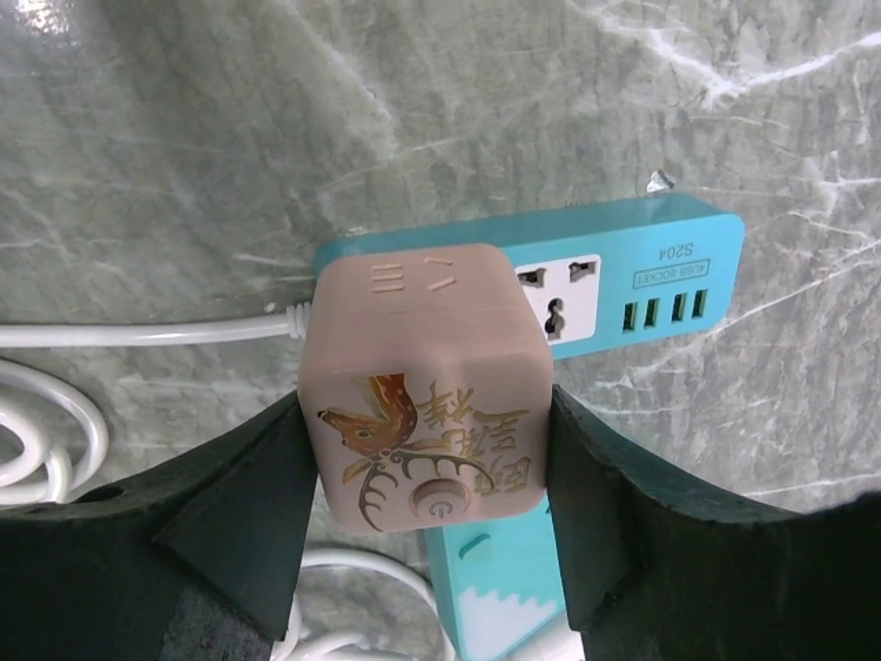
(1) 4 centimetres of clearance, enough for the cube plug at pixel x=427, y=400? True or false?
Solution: false
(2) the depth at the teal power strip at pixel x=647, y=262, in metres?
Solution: Roughly 0.197 metres.
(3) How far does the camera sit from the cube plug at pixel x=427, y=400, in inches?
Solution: Its depth is about 4.6 inches.
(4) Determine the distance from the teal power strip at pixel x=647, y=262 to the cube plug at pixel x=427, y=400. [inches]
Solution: Best guess: 4.6 inches.
